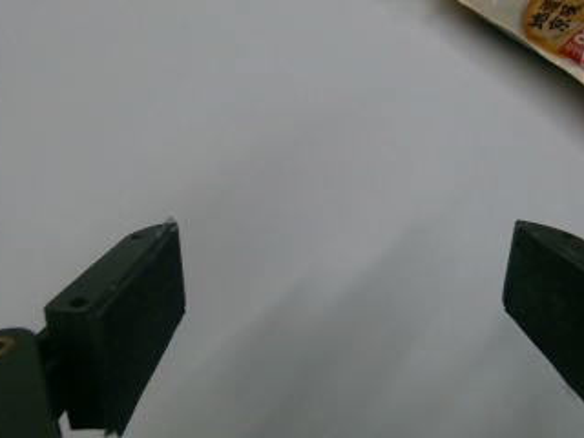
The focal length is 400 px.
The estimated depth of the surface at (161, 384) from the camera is 13.0 cm.
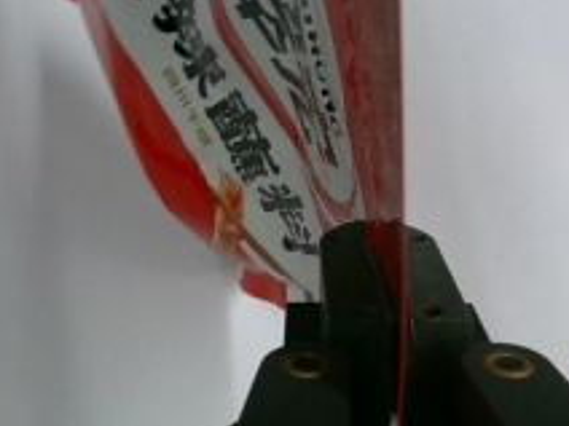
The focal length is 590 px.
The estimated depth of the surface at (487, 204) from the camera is 31.6 cm.
